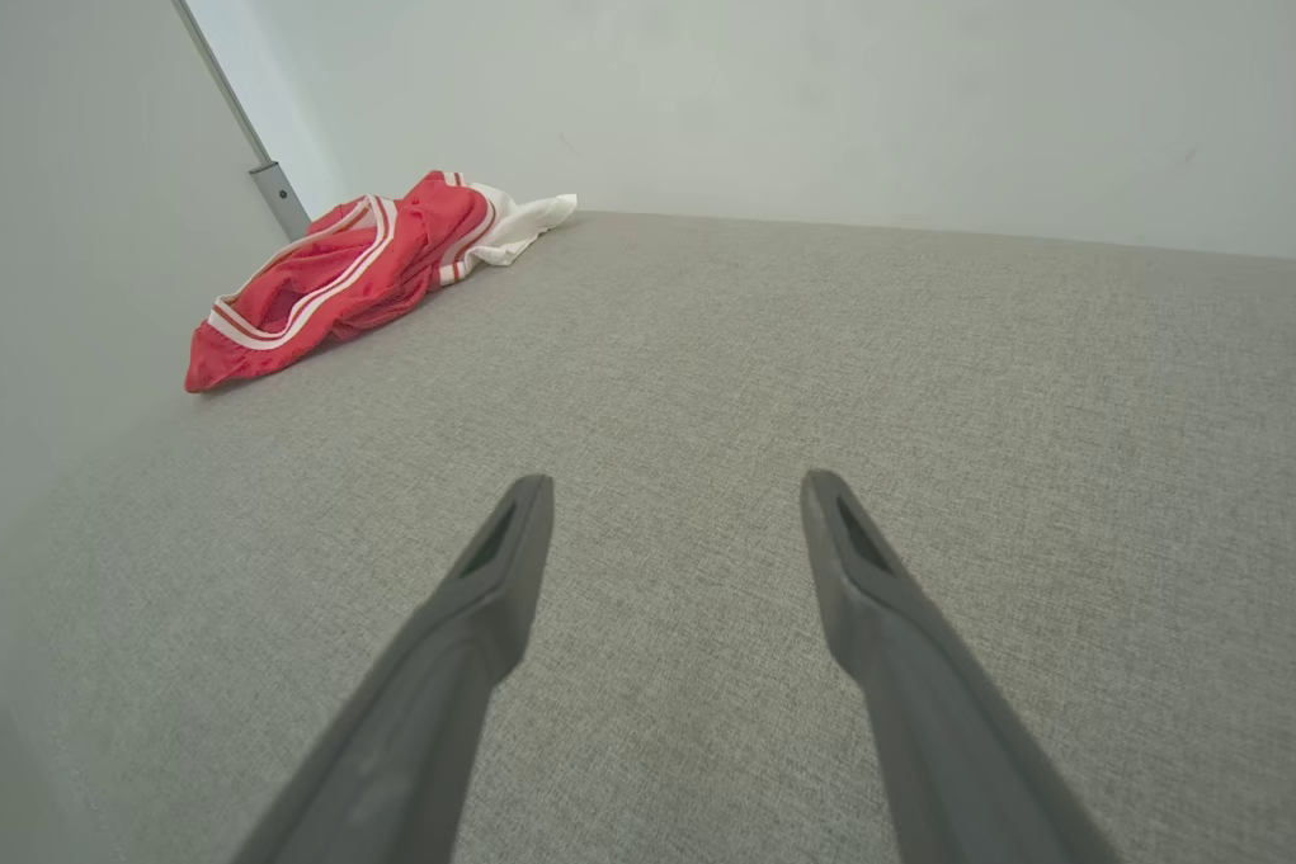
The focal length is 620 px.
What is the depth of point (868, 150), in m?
0.529
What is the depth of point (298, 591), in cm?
24.5
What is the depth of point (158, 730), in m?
0.222
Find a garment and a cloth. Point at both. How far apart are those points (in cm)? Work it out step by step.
Garment: pixel (343, 279), depth ≈ 39.9 cm
Cloth: pixel (394, 261), depth ≈ 39.7 cm
Gap in the image plane ≈ 3.7 cm
Depth gap = 39.9 − 39.7 = 0.2 cm
Total distance = √(gap in the image plane² + depth gap²) = √(3.7² + 0.2²) = 3.7 cm
